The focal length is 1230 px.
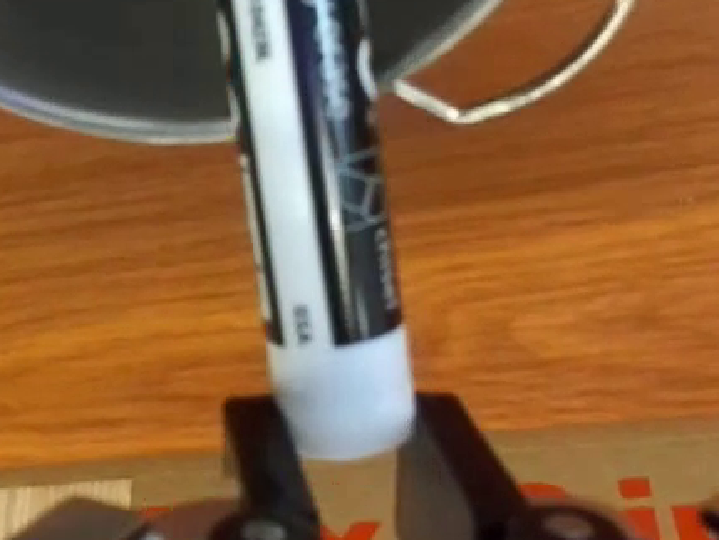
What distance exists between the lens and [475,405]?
0.325 meters

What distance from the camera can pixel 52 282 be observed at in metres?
0.291

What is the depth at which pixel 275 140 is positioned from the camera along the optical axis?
15.3 centimetres

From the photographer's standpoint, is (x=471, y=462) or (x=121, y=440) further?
(x=121, y=440)

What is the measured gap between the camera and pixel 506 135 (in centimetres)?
26.3

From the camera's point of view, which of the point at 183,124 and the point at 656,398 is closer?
the point at 183,124

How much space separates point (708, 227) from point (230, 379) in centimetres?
11.9

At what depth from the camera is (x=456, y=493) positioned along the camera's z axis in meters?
0.146

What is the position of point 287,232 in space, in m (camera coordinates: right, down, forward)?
(-0.009, -0.005, 0.156)

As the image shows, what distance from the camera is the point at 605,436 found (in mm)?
330

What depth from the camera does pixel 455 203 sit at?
276 millimetres

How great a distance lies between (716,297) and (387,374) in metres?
0.155

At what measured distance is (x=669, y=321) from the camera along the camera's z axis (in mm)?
303

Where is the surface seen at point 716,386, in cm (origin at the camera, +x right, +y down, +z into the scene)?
(8.6, 2.9, 32.0)

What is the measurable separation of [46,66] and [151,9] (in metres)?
0.022

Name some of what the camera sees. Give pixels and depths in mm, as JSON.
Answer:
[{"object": "marker", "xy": [304, 71], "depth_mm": 150}]

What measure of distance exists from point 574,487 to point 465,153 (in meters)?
0.103

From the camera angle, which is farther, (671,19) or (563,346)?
(563,346)
